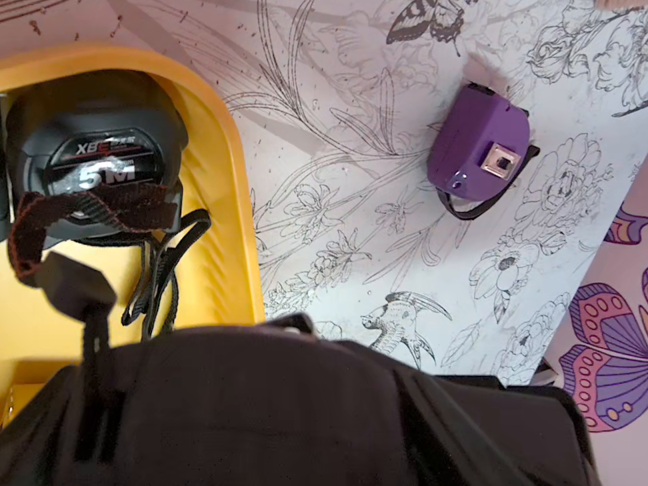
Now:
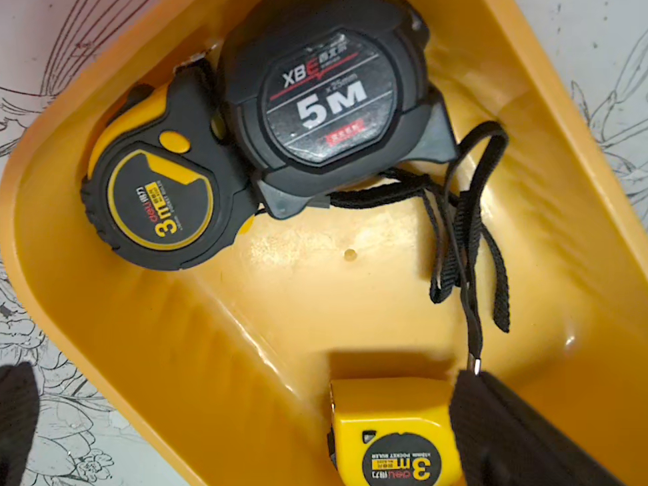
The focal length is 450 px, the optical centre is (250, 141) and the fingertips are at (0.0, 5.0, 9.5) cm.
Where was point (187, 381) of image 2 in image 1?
out of view
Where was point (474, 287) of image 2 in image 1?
[155, 315]
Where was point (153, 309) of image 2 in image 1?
out of view
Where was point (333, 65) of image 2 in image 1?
[119, 149]
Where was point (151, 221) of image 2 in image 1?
out of view
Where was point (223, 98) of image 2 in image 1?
[17, 144]
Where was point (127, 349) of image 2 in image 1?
out of view
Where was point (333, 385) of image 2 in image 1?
[13, 389]
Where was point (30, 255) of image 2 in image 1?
out of view
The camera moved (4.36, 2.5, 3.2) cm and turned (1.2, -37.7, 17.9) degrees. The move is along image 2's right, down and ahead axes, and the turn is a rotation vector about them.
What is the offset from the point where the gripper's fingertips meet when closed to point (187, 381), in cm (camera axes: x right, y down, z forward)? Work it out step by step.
Match in image 1: out of view, so can't triangulate
Depth ≈ 18.1 cm
Right of the camera ≈ -2.5 cm
Down from the camera ≈ 9.1 cm
From the fingertips = (right, down, depth) - fingertips = (-2.5, 9.1, 18.1) - (0.0, 5.0, 9.5) = (-2.5, 4.1, 8.6) cm
If I closed now, would that point be between the fingertips? no
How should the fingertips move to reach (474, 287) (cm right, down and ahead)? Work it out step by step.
Match in image 1: (155, 315)
Lens distortion: small, but non-square pixels can throw off triangulation
Depth ≈ 18.6 cm
Right of the camera ≈ 9.3 cm
Down from the camera ≈ 5.7 cm
From the fingertips = (right, down, depth) - fingertips = (9.3, 5.7, 18.6) - (0.0, 5.0, 9.5) = (9.3, 0.7, 9.1) cm
If I closed now, would that point be between the fingertips? no
